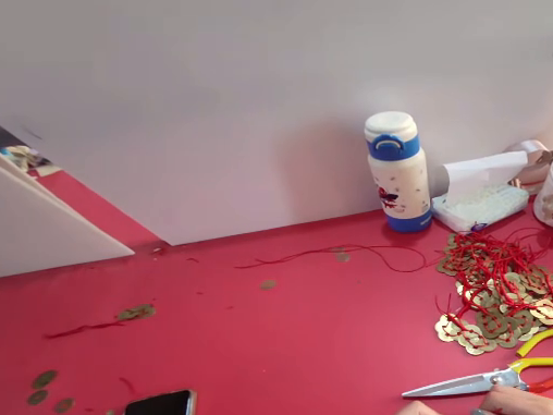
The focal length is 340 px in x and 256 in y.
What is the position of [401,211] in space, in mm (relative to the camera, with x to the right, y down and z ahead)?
(171, 0, 487)

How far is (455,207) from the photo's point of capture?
0.47m

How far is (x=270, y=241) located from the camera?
629mm

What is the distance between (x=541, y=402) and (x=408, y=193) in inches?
14.05

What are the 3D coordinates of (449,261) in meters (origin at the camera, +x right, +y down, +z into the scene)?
(0.232, 0.091, 0.440)

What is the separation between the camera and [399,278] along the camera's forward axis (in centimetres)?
45.3

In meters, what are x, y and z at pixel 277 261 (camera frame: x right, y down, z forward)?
(-0.001, 0.110, 0.574)

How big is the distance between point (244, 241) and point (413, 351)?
15.31 inches

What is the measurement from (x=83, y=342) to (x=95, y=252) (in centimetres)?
20.1

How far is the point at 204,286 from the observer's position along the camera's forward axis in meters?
0.59

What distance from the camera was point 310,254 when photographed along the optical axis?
1.844 ft

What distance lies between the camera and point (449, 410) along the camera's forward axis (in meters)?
0.26

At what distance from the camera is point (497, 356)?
0.976 feet

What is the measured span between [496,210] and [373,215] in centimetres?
20.9

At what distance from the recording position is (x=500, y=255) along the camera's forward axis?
0.38 m

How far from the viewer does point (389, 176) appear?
44.8 centimetres
